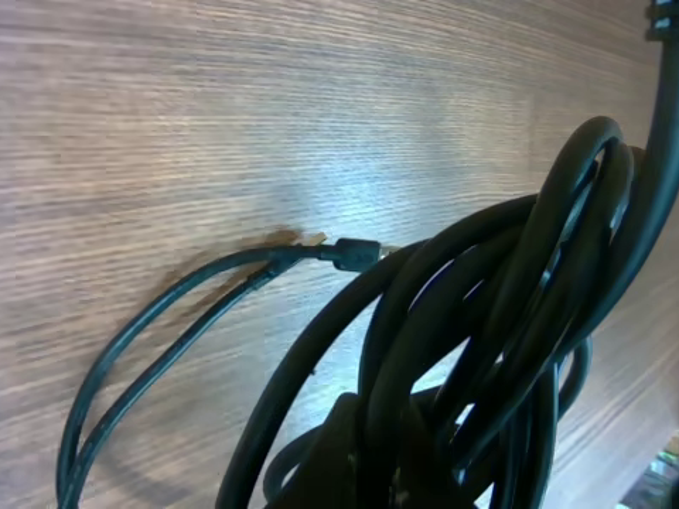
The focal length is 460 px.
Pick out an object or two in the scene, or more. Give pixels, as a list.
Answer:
- cables (491, 325)

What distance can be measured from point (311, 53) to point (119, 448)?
0.191 metres

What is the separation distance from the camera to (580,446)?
1.521 ft

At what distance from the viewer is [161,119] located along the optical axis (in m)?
0.183

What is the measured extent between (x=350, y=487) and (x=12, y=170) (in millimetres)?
159

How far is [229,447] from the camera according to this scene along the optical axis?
0.730ft

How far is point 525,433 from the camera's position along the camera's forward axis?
0.096 m

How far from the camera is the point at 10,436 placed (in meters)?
0.172

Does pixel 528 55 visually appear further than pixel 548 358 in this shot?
Yes

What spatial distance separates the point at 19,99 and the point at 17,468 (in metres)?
0.130

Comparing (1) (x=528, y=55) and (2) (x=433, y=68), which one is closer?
(2) (x=433, y=68)

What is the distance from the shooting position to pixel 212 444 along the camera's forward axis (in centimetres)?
21.7

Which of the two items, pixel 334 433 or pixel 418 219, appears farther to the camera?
pixel 418 219

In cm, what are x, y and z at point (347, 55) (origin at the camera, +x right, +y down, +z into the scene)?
(0.4, -9.8, 22.6)

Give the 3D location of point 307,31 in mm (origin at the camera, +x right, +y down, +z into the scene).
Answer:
(-14, -102, 212)

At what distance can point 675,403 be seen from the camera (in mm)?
648

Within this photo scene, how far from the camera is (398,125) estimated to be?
251 mm

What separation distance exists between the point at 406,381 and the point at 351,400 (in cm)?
1.3
